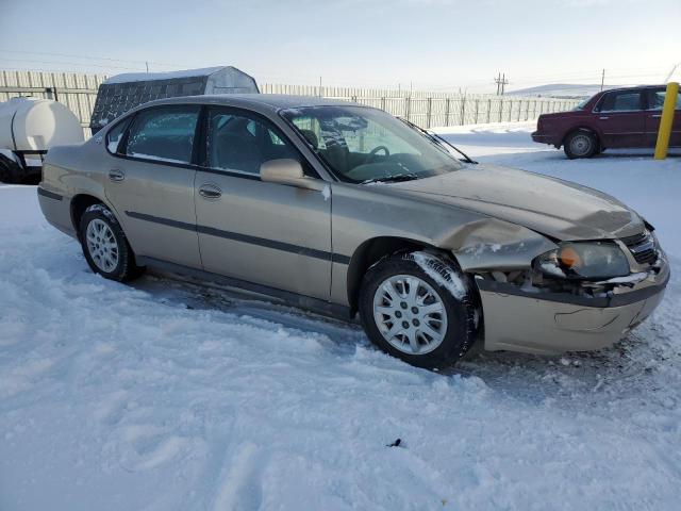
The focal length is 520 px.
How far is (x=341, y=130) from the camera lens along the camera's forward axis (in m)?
3.55

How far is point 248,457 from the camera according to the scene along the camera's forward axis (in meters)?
2.17

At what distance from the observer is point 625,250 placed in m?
2.70

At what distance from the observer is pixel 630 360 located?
3064mm

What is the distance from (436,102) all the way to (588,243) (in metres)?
27.5

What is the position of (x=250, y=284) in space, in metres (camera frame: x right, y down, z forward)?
(-0.61, 0.20, 3.54)

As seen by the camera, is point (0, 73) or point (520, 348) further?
point (0, 73)

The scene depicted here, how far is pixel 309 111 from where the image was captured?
359 cm

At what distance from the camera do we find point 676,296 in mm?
3885

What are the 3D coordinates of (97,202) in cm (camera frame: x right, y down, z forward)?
(-205, -44, 437)

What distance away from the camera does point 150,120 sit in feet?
13.4

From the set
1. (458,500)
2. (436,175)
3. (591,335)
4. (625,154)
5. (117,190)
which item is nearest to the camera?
(458,500)

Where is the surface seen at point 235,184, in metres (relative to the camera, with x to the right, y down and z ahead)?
(-0.69, -0.47, 3.41)

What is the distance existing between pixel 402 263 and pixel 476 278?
41cm

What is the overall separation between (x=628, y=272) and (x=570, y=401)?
2.39 ft

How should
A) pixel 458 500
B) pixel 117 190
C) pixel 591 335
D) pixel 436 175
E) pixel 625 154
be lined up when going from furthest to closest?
pixel 625 154
pixel 117 190
pixel 436 175
pixel 591 335
pixel 458 500

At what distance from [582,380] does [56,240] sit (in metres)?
5.11

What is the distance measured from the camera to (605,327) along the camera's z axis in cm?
260

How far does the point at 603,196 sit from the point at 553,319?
1.33 m

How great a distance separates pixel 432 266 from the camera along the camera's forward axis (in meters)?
2.82

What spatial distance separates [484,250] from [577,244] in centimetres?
46

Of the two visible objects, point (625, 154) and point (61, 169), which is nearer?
point (61, 169)
